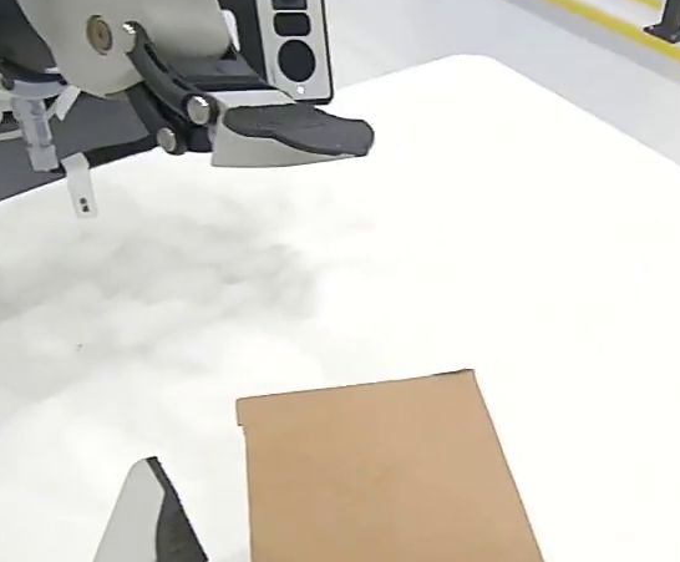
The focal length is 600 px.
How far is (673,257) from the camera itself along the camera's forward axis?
366mm

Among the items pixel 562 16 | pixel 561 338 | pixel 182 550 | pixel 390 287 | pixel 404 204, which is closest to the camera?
pixel 182 550

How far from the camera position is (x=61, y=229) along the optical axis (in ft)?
1.468

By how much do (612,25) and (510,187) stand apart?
84.60 inches

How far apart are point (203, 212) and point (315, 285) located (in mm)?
111

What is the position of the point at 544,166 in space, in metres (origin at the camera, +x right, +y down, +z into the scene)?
(0.151, -0.086, 0.456)

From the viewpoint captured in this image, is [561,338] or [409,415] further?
[561,338]

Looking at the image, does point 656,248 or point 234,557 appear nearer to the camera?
point 234,557

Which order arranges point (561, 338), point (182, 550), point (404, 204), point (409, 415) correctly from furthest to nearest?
point (404, 204) > point (561, 338) > point (409, 415) > point (182, 550)

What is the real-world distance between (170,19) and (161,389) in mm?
179

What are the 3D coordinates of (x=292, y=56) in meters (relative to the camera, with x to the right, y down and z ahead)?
(-0.023, -0.105, 0.323)

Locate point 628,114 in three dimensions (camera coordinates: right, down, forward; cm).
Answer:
(84.9, -50.7, 177.1)

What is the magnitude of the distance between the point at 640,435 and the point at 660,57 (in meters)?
2.177

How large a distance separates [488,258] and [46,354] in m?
0.257

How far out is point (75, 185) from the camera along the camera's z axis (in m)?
0.330

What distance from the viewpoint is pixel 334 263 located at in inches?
15.55

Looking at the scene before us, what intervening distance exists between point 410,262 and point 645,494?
203mm

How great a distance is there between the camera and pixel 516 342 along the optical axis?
0.328 metres

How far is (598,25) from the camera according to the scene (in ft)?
7.430

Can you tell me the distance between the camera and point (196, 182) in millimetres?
475

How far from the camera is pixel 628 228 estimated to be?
1.285 ft

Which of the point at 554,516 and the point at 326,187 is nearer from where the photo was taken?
the point at 554,516

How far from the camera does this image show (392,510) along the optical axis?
168 mm
